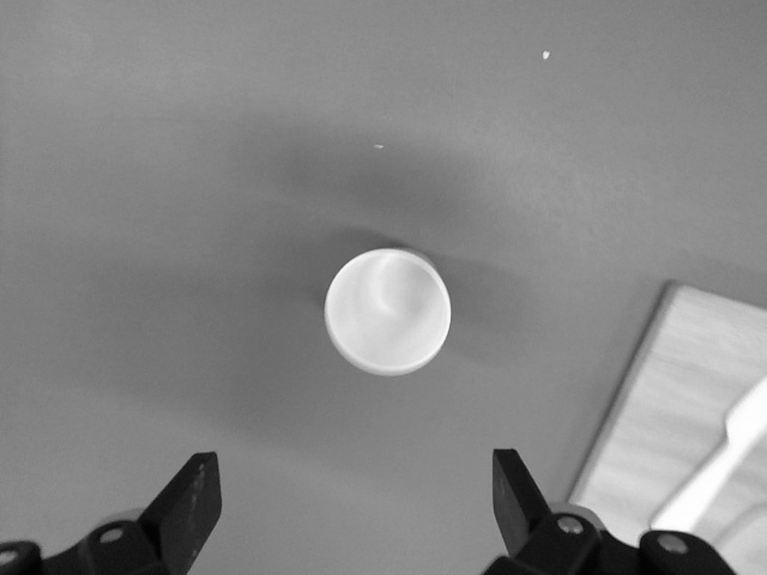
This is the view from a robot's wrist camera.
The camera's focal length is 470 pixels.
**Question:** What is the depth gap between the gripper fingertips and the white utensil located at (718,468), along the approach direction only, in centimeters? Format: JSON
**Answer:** {"result_cm": 15.8}

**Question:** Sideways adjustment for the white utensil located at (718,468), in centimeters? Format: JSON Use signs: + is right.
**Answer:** {"right_cm": 25.3}

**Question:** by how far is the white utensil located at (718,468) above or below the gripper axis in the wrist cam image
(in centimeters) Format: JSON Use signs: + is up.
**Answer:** {"up_cm": -8.9}

